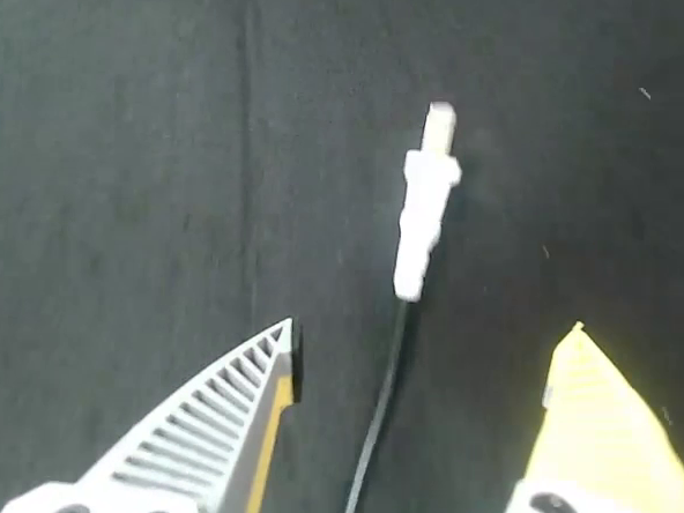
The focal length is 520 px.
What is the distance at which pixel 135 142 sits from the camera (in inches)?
7.13

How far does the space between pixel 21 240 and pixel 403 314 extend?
0.135 meters

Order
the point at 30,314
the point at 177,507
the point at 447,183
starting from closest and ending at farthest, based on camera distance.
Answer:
the point at 177,507 → the point at 447,183 → the point at 30,314

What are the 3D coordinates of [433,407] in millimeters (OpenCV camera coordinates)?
(28, 46, 162)

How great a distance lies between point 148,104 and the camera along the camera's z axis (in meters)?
0.182

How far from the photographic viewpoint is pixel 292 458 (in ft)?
0.541

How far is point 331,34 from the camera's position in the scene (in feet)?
0.583

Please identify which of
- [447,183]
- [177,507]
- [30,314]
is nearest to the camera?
[177,507]

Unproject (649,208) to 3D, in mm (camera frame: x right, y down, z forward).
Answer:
(92, -14, 162)

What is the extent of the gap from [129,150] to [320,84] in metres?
0.070

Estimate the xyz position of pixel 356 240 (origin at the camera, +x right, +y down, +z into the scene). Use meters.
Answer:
(0.005, -0.005, 0.170)

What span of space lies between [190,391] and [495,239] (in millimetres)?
106

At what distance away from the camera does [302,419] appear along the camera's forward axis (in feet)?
0.544

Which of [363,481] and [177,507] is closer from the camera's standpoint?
[177,507]

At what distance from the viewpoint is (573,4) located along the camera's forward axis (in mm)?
171

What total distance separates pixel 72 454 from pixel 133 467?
111 millimetres

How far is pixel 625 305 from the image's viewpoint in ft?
0.524

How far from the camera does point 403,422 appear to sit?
0.163m

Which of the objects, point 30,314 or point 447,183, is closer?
point 447,183

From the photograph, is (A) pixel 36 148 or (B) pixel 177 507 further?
(A) pixel 36 148

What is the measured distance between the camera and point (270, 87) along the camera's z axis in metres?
0.178

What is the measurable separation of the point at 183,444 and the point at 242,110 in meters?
0.122

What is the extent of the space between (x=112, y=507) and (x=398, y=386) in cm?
10.5
